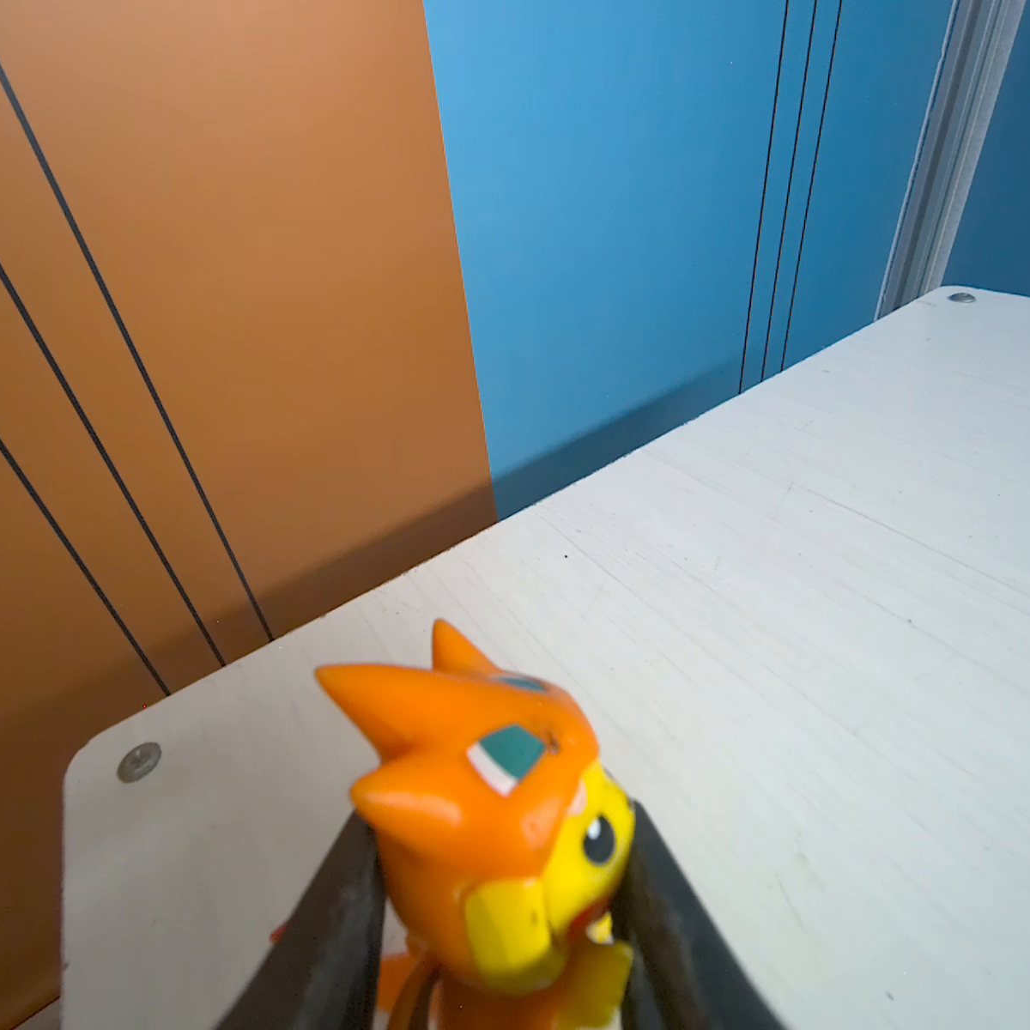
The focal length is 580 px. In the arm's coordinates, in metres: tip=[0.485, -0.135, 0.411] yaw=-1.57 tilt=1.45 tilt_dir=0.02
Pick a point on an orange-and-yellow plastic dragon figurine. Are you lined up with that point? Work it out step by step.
Orange-and-yellow plastic dragon figurine: pixel (479, 802)
Going straight down, the gripper lands at: (493, 838)
Error right in the image ≈ 0.002 m
Error up in the image ≈ -0.010 m (measured in the arm's xy plane; from this camera angle, the point appears above the landing spot)
Image right, in the arm's axes = (cos(yaw), sin(yaw)) = (cos(-1.57), sin(-1.57)) = (0.001, -1.000)
Image up, in the arm's axes = (-sin(yaw), cos(yaw)) = (1.000, 0.001)
Move = error right * image right + error up * image up = 0.002 * (0.001, -1.000) + (-0.010) * (1.000, 0.001) = (-0.010, -0.002) m
New position = tip + move = (0.485, -0.135) + (-0.010, -0.002) = (0.475, -0.137) m
Length of the move = sqrt((-0.010)^2 + (-0.002)^2) = 0.010 m
Lined up (within 0.02 m)? 0.010 < 0.02, so yes
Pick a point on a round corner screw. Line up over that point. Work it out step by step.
Round corner screw: pixel (136, 762)
Going straight down, the gripper lands at: (493, 838)
Error right in the image ≈ -0.111 m
Error up in the image ≈ 0.052 m
Image right, in the arm's axes = (cos(yaw), sin(yaw)) = (cos(-1.57), sin(-1.57)) = (0.001, -1.000)
Image up, in the arm's axes = (-sin(yaw), cos(yaw)) = (1.000, 0.001)
Move = error right * image right + error up * image up = -0.111 * (0.001, -1.000) + 0.052 * (1.000, 0.001) = (0.052, 0.111) m
New position = tip + move = (0.485, -0.135) + (0.052, 0.111) = (0.537, -0.024) m
Length of the move = sqrt(0.052^2 + 0.111^2) = 0.123 m
Lined up already (within 0.02 m)? 0.123 >= 0.02, so no
